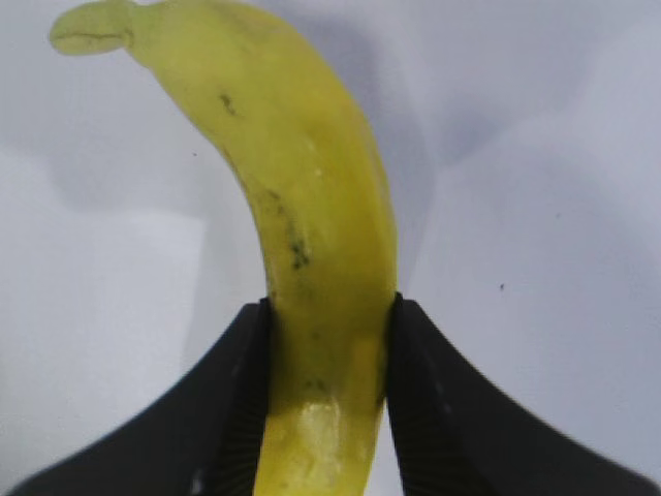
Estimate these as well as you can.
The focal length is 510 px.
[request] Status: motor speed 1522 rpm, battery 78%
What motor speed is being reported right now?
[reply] The reported motor speed is 1522 rpm.
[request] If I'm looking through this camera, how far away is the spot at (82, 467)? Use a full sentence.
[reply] The spot at (82, 467) lies at roughly 6.1 cm from the camera.
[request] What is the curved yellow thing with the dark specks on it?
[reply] A banana
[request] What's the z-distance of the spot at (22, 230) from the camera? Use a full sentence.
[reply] In this image, the depth of the spot at (22, 230) is roughly 16.8 cm.
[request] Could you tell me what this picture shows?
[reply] A yellow banana with a few dark marks lies on a pale surface, with two dark gripper fingers on either side of it.
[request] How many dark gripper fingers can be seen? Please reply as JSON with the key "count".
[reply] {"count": 2}
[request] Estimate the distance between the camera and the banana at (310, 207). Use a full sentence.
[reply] From where the picture was taken, the banana at (310, 207) is about 10.5 cm away.
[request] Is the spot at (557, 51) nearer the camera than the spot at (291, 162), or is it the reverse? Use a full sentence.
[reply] For the spot at (557, 51) versus the spot at (291, 162), closer to the camera is the spot at (291, 162).
